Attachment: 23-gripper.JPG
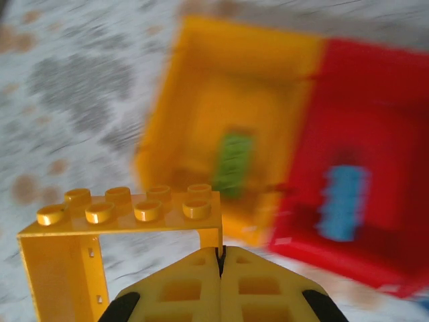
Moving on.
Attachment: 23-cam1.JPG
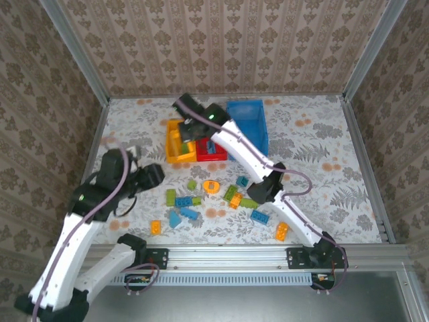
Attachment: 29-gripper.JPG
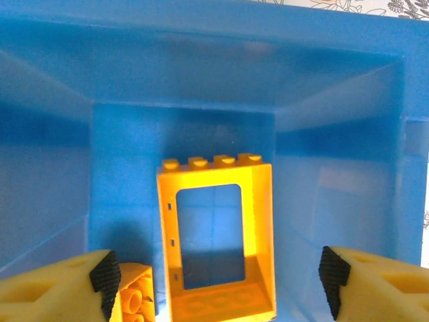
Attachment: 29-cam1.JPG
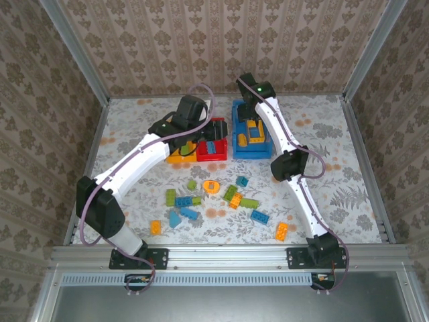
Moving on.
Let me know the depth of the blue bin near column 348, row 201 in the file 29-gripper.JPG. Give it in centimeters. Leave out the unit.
11.6
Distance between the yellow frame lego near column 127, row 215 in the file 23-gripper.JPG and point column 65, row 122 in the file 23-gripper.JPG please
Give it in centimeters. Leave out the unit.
29.4
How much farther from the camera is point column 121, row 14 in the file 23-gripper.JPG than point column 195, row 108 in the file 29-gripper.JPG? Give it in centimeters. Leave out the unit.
15.3
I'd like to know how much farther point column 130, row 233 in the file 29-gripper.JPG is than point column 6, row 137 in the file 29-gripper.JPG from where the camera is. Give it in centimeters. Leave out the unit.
8.1
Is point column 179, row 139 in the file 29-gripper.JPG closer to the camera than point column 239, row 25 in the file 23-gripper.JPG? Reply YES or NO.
YES
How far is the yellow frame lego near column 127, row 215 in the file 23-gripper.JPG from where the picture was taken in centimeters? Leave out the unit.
9.1
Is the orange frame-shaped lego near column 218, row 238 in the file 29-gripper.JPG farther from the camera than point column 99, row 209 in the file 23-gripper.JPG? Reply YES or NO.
YES
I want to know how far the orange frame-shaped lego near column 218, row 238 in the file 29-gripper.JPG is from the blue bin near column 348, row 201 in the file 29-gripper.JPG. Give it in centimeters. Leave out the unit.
9.7
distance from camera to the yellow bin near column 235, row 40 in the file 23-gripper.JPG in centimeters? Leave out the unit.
22.3
